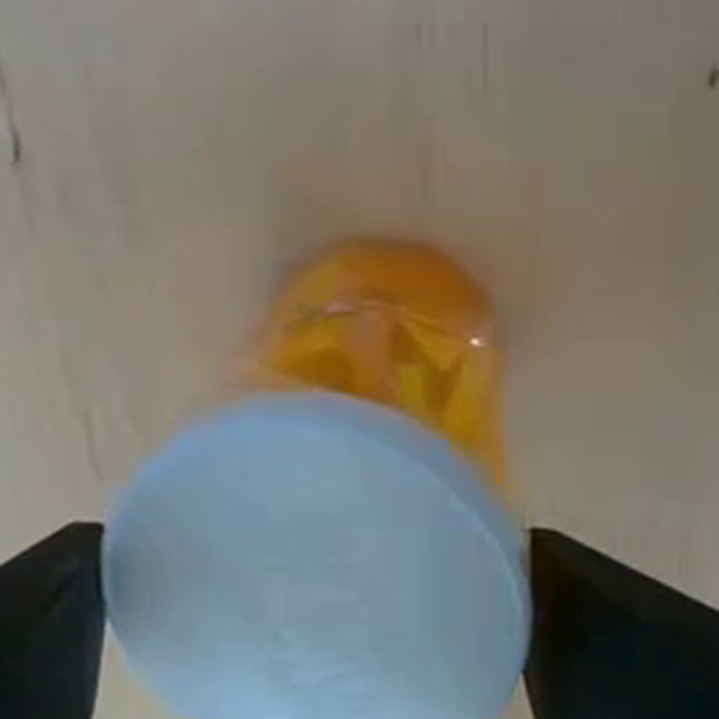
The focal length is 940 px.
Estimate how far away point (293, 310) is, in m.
0.143
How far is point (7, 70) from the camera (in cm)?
14.5
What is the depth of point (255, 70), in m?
0.135
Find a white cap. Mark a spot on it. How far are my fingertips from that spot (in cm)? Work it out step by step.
Where the fingertips would meet: at (314, 577), depth ≈ 11.0 cm
White cap: at (313, 538), depth ≈ 9.1 cm
Ahead = object depth - fingertip depth = 9.1 - 11.0 = -1.9 cm
Right of the fingertips ≈ -0.2 cm
Down from the fingertips ≈ -0.7 cm
Total distance = sqrt(ahead^2 + right^2 + down^2) = sqrt((-1.9)^2 + (-0.2)^2 + (-0.7)^2) = 2.0 cm
